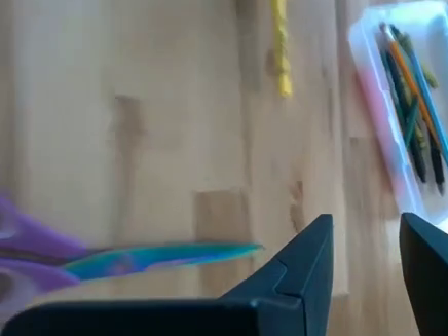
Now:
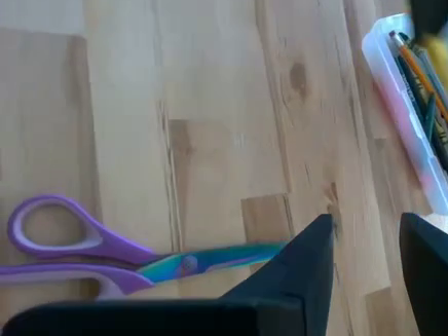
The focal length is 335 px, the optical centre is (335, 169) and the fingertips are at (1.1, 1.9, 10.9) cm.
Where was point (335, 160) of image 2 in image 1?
[305, 157]
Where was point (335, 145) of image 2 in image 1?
[306, 141]
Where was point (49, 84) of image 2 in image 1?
out of view
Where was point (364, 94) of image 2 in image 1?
[344, 88]
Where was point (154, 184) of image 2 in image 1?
[91, 168]
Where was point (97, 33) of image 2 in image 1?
out of view
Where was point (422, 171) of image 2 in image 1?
[396, 176]
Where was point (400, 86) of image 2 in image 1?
[383, 85]
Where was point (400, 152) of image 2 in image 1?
[375, 154]
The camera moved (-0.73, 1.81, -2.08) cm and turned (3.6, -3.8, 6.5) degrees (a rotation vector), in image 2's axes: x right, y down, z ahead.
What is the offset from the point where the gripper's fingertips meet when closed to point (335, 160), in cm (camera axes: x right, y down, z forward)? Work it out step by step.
Same point in image 1: (305, 157)
Lens distortion: small
Corrected for the turn = (305, 157) rotated by (-3.6, 3.8, -6.5) degrees = (327, 180)
Shift in y = 180 − 160 = 20 px
Pixels from centre = 180 − 169 = 11 px
Depth = (focal length × move down − pixels from centre × move ahead) ÷ shift = (335 × 1.81 − 11 × (-2.08)) ÷ 20 = (606.35 − (-22.88)) ÷ 20 = 629.23 ÷ 20 = 31.5 cm
Right of the camera = (x − centre x) × depth ÷ focal length = (335 − 335) × 31.5 ÷ 335 = 0.0 cm
Down from the camera = (y − centre y) × depth ÷ focal length = (160 − 169) × 31.5 ÷ 335 = -0.8 cm
Offset = (right, down, depth) − fingertips = (0.0, -0.8, 31.5) − (1.1, 1.9, 10.9) = (-1.1, -2.7, 20.6) cm
Is that point where the fingertips would close? no
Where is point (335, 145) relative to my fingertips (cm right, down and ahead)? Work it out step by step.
Same point in image 1: (306, 141)
Lens distortion: small
Corrected for the turn = (306, 141) rotated by (-3.6, 3.8, -6.5) degrees = (327, 164)
Shift in y = 164 − 145 = 19 px
Pixels from centre = 164 − 169 = -5 px
Depth = (focal length × move down − pixels from centre × move ahead) ÷ shift = (335 × 1.81 − (-5) × (-2.08)) ÷ 19 = (606.35 − 10.4) ÷ 19 = 595.95 ÷ 19 = 31.4 cm
Right of the camera = (x − centre x) × depth ÷ focal length = (335 − 335) × 31.4 ÷ 335 = 0.0 cm
Down from the camera = (y − centre y) × depth ÷ focal length = (145 − 169) × 31.4 ÷ 335 = -2.2 cm
Offset = (right, down, depth) − fingertips = (0.0, -2.2, 31.4) − (1.1, 1.9, 10.9) = (-1.1, -4.1, 20.5) cm
Is that point where the fingertips would close? no
